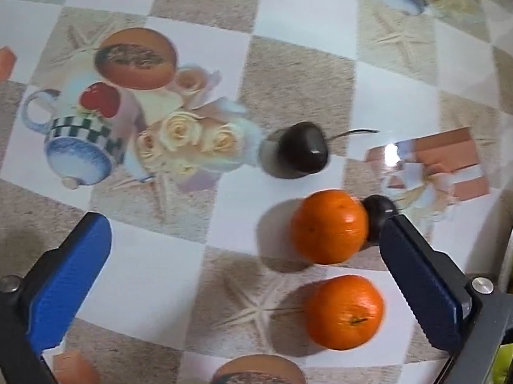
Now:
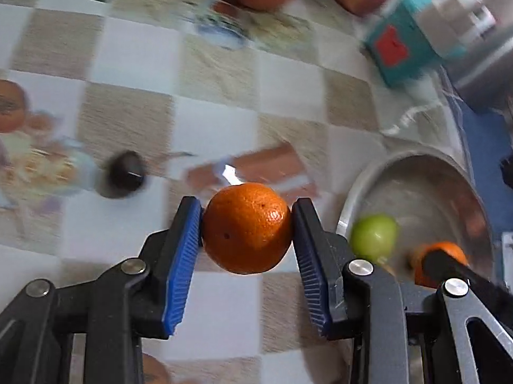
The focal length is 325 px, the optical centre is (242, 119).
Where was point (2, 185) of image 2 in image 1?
[138, 153]
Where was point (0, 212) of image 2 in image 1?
[133, 185]
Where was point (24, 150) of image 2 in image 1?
[170, 112]
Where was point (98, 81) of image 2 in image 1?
[266, 36]
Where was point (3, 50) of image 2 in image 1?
out of view
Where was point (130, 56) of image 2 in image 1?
[302, 10]
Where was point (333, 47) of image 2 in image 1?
[500, 25]
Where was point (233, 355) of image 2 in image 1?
[377, 364]
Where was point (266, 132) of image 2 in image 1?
[446, 114]
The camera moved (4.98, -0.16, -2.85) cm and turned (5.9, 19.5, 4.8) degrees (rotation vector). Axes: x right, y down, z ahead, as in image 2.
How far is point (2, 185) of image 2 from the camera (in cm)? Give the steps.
In image 1: (138, 153)
Lens distortion: too large to triangulate
Estimated depth ≈ 16.7 cm
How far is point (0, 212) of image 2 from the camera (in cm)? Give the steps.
In image 1: (133, 185)
Lens distortion: too large to triangulate
Estimated depth ≈ 16.0 cm
